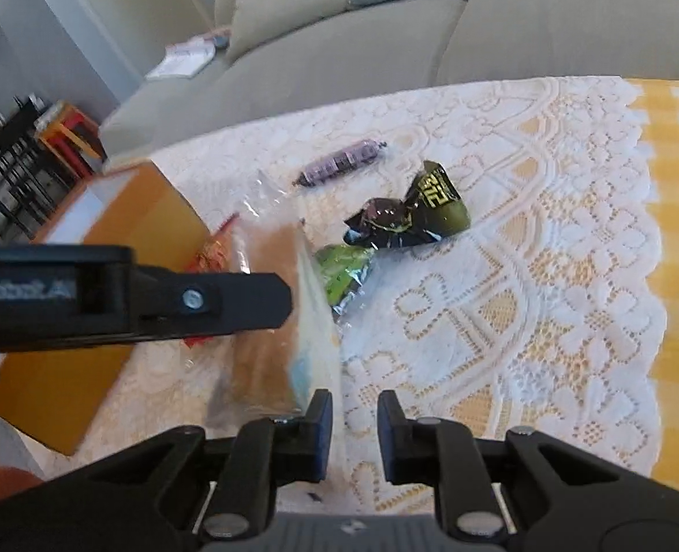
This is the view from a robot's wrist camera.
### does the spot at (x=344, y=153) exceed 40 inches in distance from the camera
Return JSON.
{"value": false}

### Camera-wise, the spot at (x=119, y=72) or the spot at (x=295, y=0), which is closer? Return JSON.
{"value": "spot at (x=295, y=0)"}

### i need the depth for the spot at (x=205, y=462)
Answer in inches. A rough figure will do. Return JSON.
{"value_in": 3}

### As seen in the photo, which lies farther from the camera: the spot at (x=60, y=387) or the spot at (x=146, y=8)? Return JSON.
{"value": "spot at (x=146, y=8)"}

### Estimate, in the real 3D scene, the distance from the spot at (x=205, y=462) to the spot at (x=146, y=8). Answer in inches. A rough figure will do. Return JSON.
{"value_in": 123}

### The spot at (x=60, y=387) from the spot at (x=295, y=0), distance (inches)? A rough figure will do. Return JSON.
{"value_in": 39}

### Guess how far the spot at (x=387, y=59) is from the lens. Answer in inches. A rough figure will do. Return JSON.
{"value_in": 24}

